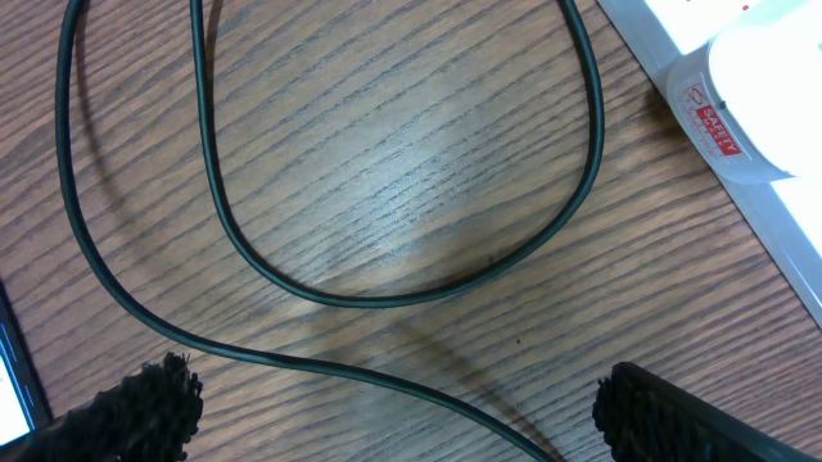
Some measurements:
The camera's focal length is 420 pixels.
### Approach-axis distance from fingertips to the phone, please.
5.8 cm.

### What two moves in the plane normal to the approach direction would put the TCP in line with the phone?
16.7 cm left; 7.5 cm down.

